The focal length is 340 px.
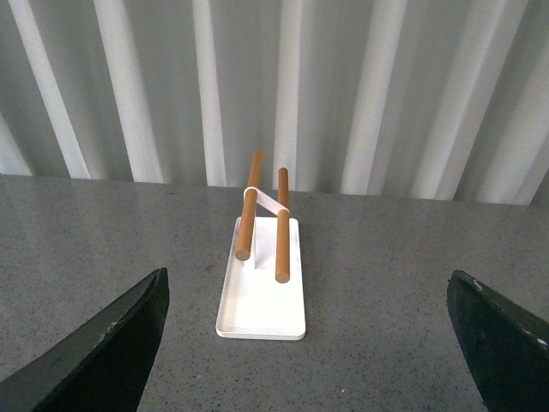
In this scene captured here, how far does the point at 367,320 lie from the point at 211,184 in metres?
0.435

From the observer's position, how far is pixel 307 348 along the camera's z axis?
0.398 m

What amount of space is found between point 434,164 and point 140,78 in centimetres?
58.3

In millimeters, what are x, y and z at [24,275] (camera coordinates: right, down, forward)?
(-353, 92, 480)

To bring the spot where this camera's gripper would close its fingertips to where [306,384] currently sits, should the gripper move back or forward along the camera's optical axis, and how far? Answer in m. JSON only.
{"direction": "forward", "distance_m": 0.258}

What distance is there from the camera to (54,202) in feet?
2.134

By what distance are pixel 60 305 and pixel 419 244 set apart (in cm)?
54.8

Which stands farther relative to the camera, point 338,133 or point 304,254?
point 338,133

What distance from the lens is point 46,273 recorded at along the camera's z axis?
1.596ft

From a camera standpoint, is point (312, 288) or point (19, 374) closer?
point (19, 374)

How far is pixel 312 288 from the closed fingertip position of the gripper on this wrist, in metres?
0.391

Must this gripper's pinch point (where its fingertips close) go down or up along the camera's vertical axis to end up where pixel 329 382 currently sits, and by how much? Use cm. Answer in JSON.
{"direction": "down", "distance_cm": 16.1}

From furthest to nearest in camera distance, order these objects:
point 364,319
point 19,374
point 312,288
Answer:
point 312,288 → point 364,319 → point 19,374

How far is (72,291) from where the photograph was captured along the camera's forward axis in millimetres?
459

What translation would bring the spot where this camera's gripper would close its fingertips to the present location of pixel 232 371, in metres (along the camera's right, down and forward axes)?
(-0.054, 0.152, 0.267)

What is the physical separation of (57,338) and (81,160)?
1.389 ft

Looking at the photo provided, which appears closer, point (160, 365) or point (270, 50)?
point (160, 365)

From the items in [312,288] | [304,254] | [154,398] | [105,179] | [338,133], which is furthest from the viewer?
[105,179]

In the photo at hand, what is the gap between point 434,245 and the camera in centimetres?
57.9

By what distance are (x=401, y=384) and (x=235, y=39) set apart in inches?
21.72

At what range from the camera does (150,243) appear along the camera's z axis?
21.81 inches

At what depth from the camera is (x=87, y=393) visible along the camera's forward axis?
64 mm

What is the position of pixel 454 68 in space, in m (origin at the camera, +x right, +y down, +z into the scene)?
(0.312, -0.247, 0.587)

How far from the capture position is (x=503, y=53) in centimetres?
55.7

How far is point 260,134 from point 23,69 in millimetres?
456

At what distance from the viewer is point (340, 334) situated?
416 millimetres

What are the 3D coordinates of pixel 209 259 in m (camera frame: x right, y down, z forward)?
(-0.099, 0.074, 0.525)
